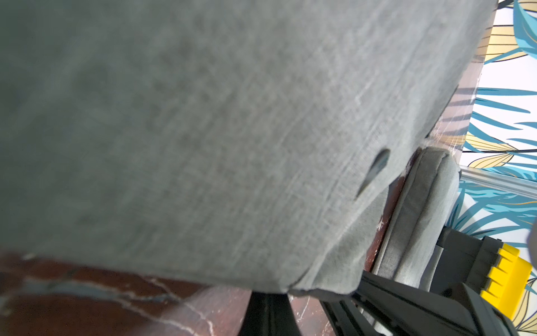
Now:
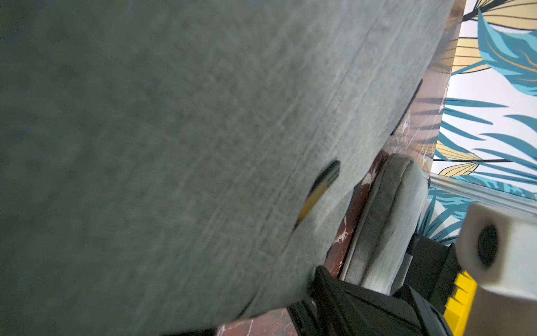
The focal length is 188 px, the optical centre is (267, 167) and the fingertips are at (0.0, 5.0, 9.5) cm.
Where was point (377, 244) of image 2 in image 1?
[412, 233]
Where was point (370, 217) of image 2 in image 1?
[405, 208]
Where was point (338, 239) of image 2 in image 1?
[376, 228]
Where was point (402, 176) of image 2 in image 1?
[438, 168]
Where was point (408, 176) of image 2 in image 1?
[444, 168]
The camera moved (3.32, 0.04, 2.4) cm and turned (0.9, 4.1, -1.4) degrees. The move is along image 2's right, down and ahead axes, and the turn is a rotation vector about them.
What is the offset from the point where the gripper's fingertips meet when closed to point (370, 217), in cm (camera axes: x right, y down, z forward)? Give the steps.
Same point in image 1: (405, 208)
Lens distortion: small
Corrected for the turn = (405, 208) rotated by (-0.9, -4.1, 1.4) degrees = (385, 212)
Disparity in x = 385 - 370 = 15 px
Pixels from centre = 385 - 267 = 118 px
Depth = (focal length · move right - pixels from centre · move ahead) / disparity = (188 · 3.32 - 118 · 2.4) / 15 = (624.16 - 283.2) / 15 = 340.96 / 15 = 22.7 cm
Right of the camera ≈ 12.4 cm
Down from the camera ≈ 5.6 cm
From the fingertips = (right, down, depth) - fingertips = (12.4, 5.6, 22.7) - (0.0, 5.0, 9.5) = (12.4, 0.6, 13.2) cm
Between the fingers? no
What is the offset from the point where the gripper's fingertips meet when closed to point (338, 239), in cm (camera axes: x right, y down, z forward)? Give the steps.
Same point in image 1: (376, 228)
Lens distortion: small
Corrected for the turn = (376, 228) rotated by (-0.9, -4.1, 1.4) degrees = (358, 231)
Disparity in x = 358 - 338 = 20 px
Pixels from centre = 358 - 267 = 91 px
Depth = (focal length · move right - pixels from centre · move ahead) / disparity = (188 · 3.32 - 91 · 2.4) / 20 = (624.16 - 218.4) / 20 = 405.76 / 20 = 20.3 cm
Right of the camera ≈ 7.6 cm
Down from the camera ≈ 7.3 cm
From the fingertips = (right, down, depth) - fingertips = (7.6, 7.3, 20.3) - (0.0, 5.0, 9.5) = (7.6, 2.3, 10.8) cm
Between the fingers? no
